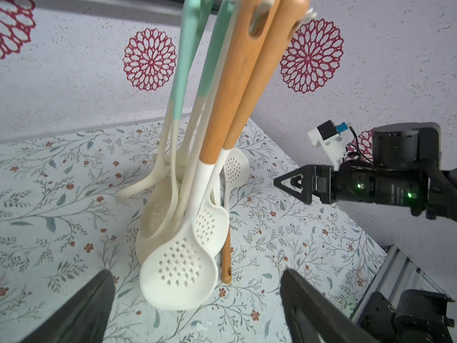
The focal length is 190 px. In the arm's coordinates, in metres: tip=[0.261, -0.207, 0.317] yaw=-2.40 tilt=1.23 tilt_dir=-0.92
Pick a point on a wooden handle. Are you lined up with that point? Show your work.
Wooden handle: pixel (224, 263)
Where the gripper would land if it went straight down: (154, 337)
Gap right in the image ≈ 0.127 m
Gap up in the image ≈ 0.116 m
Image right, in the arm's axes = (cos(yaw), sin(yaw)) = (cos(-2.40), sin(-2.40)) = (-0.737, -0.675)
Image up, in the arm's axes = (-sin(yaw), cos(yaw)) = (0.675, -0.737)
Move = gap right * image right + gap up * image up = 0.127 * (-0.737, -0.675) + 0.116 * (0.675, -0.737) = (-0.015, -0.171) m
New position = tip + move = (0.261, -0.207) + (-0.015, -0.171) = (0.246, -0.378) m
Distance to move = sqrt((-0.015)^2 + (-0.171)^2) = 0.172 m
Lined up (within 0.02 m)? 0.172 >= 0.02, so no
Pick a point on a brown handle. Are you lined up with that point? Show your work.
Brown handle: pixel (262, 78)
Where the gripper would land if it went straight down: (154, 337)
Gap right in the image ≈ 0.031 m
Gap up in the image ≈ 0.115 m
Image right, in the arm's axes = (cos(yaw), sin(yaw)) = (cos(-2.40), sin(-2.40)) = (-0.737, -0.675)
Image up, in the arm's axes = (-sin(yaw), cos(yaw)) = (0.675, -0.737)
Move = gap right * image right + gap up * image up = 0.031 * (-0.737, -0.675) + 0.115 * (0.675, -0.737) = (0.055, -0.106) m
New position = tip + move = (0.261, -0.207) + (0.055, -0.106) = (0.316, -0.313) m
Distance to move = sqrt(0.055^2 + (-0.106)^2) = 0.119 m
Lined up (within 0.02 m)? 0.119 >= 0.02, so no
